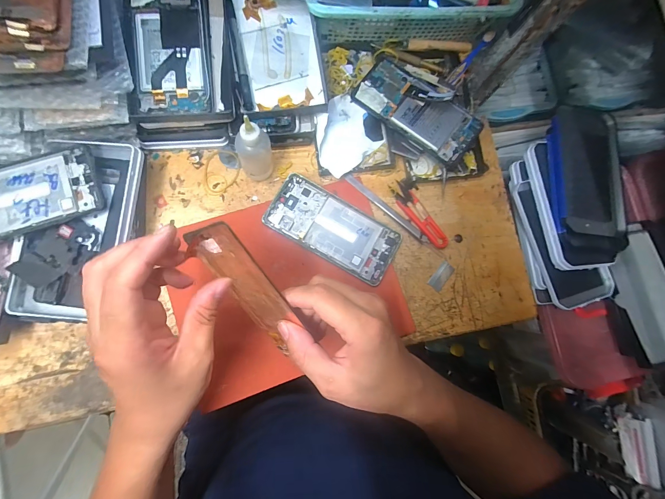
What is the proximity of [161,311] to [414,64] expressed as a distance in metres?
0.406

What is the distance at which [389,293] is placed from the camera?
1.156 ft

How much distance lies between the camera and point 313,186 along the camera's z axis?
36.0 cm

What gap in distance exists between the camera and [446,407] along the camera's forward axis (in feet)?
0.834

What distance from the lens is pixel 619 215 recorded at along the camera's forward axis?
36.9 cm

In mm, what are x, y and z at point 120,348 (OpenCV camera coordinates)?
(-127, 60, 177)

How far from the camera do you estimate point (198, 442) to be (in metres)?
0.417

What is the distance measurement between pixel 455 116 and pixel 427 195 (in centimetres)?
10.0

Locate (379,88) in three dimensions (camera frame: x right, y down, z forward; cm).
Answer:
(5.9, -20.1, 36.7)

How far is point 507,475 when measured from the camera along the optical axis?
0.817 feet

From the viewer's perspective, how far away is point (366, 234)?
1.192 feet

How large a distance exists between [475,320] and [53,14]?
0.493m

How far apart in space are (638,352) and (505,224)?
0.743 ft

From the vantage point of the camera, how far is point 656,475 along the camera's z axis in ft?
1.419

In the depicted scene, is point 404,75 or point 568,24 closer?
point 404,75

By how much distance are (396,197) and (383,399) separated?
244 millimetres

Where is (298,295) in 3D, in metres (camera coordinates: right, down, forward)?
(-0.026, 0.035, 0.220)

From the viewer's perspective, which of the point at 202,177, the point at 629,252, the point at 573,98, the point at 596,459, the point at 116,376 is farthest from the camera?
the point at 573,98

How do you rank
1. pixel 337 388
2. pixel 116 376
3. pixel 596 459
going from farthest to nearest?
pixel 596 459
pixel 337 388
pixel 116 376

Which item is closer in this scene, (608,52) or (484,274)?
(484,274)

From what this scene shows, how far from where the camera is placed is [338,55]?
0.381 m

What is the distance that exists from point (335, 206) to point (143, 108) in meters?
0.224
